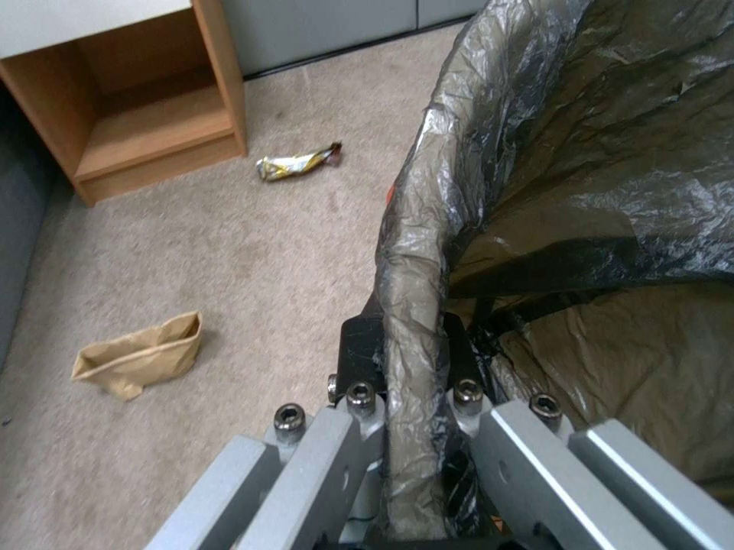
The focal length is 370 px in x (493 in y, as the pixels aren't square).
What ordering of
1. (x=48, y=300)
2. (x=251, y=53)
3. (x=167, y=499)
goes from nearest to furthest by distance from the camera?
(x=167, y=499)
(x=48, y=300)
(x=251, y=53)

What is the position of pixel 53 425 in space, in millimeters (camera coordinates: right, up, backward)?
(-553, -199, -653)

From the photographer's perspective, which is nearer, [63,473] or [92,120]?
[63,473]

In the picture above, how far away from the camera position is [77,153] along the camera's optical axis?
935mm

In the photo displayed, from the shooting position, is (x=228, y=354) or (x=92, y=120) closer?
(x=228, y=354)

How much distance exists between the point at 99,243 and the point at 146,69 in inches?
17.85

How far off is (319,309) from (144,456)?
0.34 m

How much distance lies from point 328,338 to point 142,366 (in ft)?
1.05

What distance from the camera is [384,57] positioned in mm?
1149

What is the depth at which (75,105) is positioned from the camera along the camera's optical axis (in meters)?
0.96

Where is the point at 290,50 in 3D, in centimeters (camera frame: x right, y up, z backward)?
(-24.1, 54.6, -118.6)

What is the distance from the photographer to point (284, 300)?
2.416 ft

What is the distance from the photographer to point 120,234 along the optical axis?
0.89m

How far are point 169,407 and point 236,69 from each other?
0.78 m

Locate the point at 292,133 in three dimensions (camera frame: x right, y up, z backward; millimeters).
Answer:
(-200, 296, -1018)

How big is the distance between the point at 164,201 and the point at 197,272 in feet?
0.81

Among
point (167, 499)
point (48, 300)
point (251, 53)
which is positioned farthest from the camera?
point (251, 53)

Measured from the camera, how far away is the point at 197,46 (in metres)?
1.09

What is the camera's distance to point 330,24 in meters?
1.17

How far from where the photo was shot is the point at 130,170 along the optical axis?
954 mm

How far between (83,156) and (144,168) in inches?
6.19

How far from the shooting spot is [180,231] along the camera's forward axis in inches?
34.55

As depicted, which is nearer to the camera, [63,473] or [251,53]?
[63,473]
